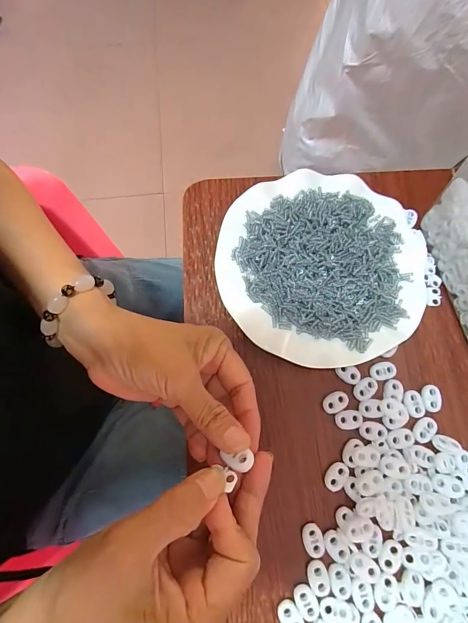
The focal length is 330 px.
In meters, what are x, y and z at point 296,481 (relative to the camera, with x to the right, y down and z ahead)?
(0.051, 0.139, 0.269)

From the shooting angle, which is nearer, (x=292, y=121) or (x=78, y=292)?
(x=78, y=292)

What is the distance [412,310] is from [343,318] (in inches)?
2.39

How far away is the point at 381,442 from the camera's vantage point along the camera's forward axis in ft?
0.890

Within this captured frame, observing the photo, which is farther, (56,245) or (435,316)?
(435,316)

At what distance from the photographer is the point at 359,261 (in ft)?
0.974

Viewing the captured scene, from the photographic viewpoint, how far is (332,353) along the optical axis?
27.8 cm

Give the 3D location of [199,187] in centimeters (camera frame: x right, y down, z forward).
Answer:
(-3.6, -12.8, 33.9)

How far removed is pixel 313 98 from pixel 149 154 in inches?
58.19

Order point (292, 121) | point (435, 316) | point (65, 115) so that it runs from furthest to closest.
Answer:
point (65, 115), point (292, 121), point (435, 316)

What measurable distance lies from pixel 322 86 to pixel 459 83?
0.233m

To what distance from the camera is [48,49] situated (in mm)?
1352

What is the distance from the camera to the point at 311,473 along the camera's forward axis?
0.269 metres

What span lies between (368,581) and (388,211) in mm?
307

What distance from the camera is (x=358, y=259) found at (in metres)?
0.297

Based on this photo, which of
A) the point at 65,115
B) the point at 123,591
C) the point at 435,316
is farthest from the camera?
the point at 65,115

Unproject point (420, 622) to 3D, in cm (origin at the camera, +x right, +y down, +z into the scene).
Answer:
(13.6, 22.6, 23.7)

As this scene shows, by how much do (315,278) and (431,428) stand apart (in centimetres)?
15.9

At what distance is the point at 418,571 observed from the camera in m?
0.245

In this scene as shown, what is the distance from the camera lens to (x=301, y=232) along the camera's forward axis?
308mm

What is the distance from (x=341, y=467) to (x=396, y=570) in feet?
0.257

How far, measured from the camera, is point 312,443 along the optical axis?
27.6 cm

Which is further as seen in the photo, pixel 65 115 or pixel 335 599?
pixel 65 115
